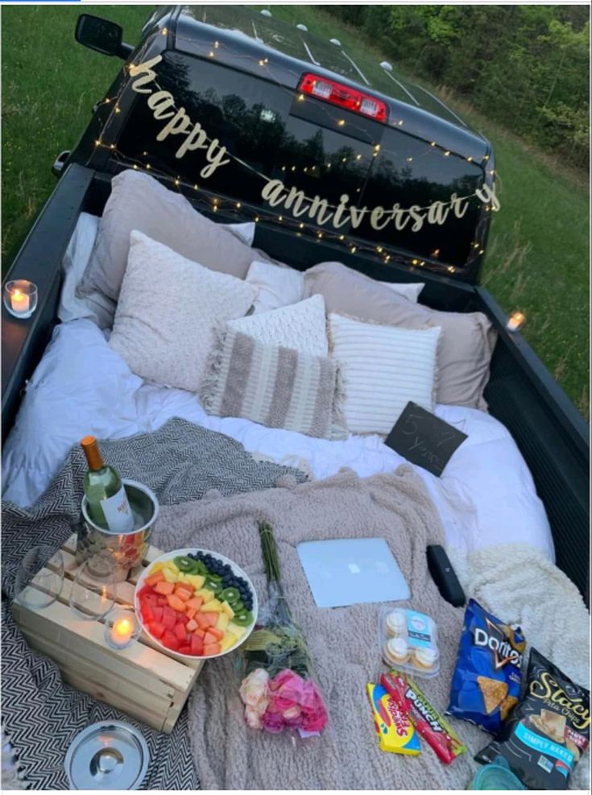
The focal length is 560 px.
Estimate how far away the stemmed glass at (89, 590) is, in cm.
110.1
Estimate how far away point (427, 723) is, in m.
1.210
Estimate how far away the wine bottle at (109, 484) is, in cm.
110.2
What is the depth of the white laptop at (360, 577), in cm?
150.1
